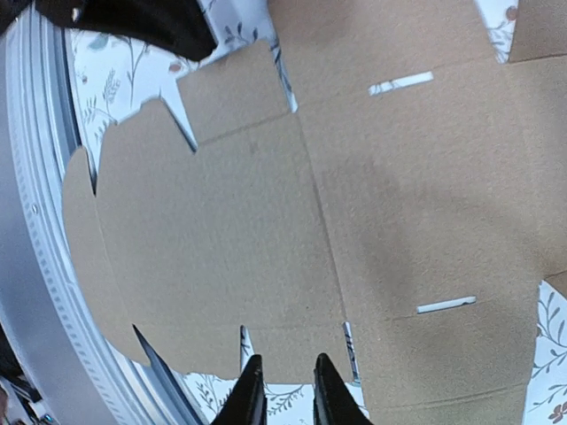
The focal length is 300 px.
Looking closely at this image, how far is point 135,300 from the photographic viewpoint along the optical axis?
20.3cm

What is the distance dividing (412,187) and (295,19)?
99 mm

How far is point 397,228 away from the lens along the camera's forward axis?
0.130 m

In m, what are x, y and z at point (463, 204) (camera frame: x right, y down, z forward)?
(0.079, -0.003, 0.118)

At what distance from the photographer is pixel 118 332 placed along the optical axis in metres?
0.222

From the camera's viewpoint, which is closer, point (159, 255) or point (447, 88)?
point (447, 88)

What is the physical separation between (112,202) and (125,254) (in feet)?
0.128

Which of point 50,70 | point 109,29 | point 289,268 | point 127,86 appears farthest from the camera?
point 50,70

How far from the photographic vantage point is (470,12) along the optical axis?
0.100 m

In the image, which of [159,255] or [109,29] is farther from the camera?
[159,255]

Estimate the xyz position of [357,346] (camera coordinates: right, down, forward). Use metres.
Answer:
(0.038, 0.072, 0.146)

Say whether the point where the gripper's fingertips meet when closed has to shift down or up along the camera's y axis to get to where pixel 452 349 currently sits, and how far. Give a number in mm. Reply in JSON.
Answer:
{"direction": "down", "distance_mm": 18}

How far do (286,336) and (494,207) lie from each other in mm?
126

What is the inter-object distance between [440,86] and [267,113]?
8.3cm

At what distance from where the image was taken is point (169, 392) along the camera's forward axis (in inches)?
8.38

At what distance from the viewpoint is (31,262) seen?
275 mm

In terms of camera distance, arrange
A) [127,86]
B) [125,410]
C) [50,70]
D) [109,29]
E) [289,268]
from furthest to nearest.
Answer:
1. [125,410]
2. [50,70]
3. [127,86]
4. [289,268]
5. [109,29]

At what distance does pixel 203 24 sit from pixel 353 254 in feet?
0.410

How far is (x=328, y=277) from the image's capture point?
0.479 ft

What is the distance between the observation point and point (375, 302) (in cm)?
13.9

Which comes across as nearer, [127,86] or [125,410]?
[127,86]

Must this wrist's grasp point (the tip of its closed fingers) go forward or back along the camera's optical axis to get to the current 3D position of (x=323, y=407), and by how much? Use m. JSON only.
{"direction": "back", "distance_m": 0.025}

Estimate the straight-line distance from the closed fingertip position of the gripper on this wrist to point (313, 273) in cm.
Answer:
6.1

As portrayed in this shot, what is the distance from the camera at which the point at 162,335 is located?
0.199 m

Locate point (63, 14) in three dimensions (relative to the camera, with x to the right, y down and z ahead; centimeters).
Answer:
(-9.6, -8.5, 8.7)

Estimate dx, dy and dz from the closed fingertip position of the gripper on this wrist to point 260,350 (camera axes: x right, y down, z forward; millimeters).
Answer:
(-16, 31, 75)

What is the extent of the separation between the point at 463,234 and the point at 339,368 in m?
0.098
